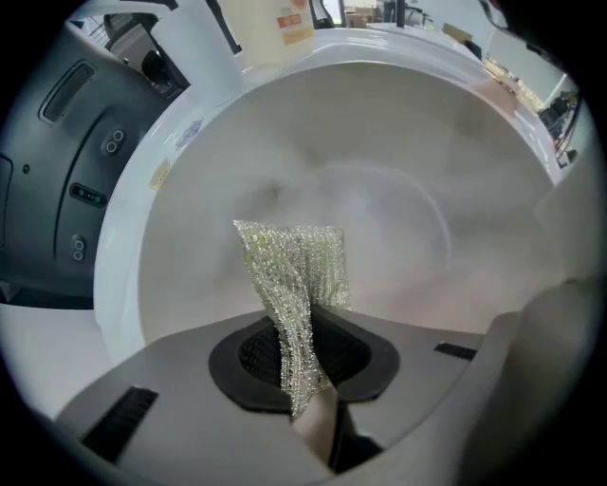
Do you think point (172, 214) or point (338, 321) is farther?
point (172, 214)

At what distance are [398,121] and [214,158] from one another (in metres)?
0.195

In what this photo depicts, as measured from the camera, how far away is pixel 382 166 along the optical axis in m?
0.137

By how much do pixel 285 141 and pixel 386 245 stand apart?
6.16 inches

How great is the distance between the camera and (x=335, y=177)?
15.0cm

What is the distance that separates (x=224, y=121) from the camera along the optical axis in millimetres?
107

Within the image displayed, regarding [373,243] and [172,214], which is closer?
[172,214]

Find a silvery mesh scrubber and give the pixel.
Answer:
[296, 282]

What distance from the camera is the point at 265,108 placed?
0.113 m

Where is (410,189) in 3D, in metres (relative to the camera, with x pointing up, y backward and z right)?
(0.056, -0.135, 0.124)

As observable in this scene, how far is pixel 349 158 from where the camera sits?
0.474 feet

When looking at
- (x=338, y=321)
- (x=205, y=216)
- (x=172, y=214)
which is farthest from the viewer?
(x=205, y=216)

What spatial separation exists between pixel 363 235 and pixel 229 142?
167mm

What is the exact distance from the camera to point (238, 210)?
0.141m

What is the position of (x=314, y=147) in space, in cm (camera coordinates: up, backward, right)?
(10.1, -14.3, 1.4)

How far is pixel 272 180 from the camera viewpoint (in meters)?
0.148

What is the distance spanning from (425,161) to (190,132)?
0.884 ft

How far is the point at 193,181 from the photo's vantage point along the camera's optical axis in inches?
4.36
